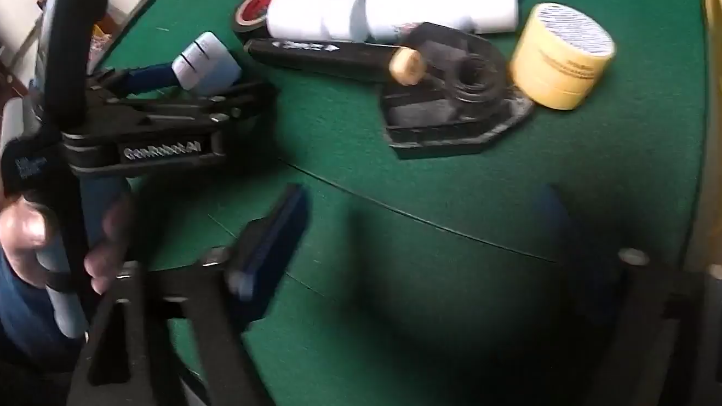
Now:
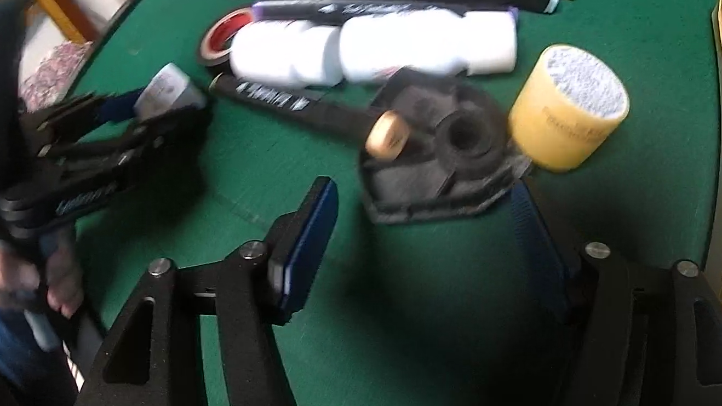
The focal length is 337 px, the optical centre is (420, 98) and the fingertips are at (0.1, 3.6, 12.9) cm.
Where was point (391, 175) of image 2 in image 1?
[406, 109]
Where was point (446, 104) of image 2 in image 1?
[456, 54]
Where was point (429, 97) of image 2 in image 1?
[443, 50]
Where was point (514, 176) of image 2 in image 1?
[513, 113]
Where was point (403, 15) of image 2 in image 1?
out of view
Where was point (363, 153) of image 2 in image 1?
[384, 88]
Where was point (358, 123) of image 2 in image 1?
[381, 55]
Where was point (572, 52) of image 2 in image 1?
[563, 9]
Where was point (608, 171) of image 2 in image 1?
[601, 115]
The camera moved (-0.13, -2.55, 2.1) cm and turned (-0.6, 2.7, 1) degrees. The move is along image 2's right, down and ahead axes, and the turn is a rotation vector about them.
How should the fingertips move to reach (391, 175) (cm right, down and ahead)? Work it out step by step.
Match in image 1: (406, 109)
Lens distortion: small
Corrected for the turn = (406, 109) rotated by (0.6, -2.7, -1) degrees = (390, 106)
Disparity in y = 106 - 175 = -69 px
Pixels from centre = 106 - 98 = 8 px
Depth = (focal length * move down - pixels from centre * move ahead) / disparity = (337 * (-2.55) - 8 * 2.1) / (-69) = (-859.35 - 16.8) / (-69) = -876.15 / (-69) = 12.7 cm
Right of the camera = (x - centre x) * depth / focal length = (391 - 420) * 12.7 / 337 = -1.1 cm
Down from the camera = (y - centre y) * depth / focal length = (175 - 98) * 12.7 / 337 = 2.9 cm
From the fingertips = (right, down, depth) - fingertips = (-1.1, 2.9, 12.7) - (0.1, 3.6, 12.9) = (-1.2, -0.7, -0.2) cm
Between the fingers? yes
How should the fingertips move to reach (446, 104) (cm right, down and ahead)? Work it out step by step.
Match in image 1: (456, 54)
Lens distortion: small
Corrected for the turn = (456, 54) rotated by (0.6, -2.7, -1) degrees = (439, 50)
Disparity in y = 50 - 104 = -54 px
Pixels from centre = 50 - 98 = -48 px
Depth = (focal length * move down - pixels from centre * move ahead) / disparity = (337 * (-2.55) - (-48) * 2.1) / (-54) = (-859.35 - (-100.8)) / (-54) = -758.55 / (-54) = 14.0 cm
Right of the camera = (x - centre x) * depth / focal length = (446 - 420) * 14.0 / 337 = 1.1 cm
Down from the camera = (y - centre y) * depth / focal length = (104 - 98) * 14.0 / 337 = 0.2 cm
From the fingertips = (right, down, depth) - fingertips = (1.1, 0.2, 14.0) - (0.1, 3.6, 12.9) = (1.0, -3.4, 1.1) cm
Between the fingers? no
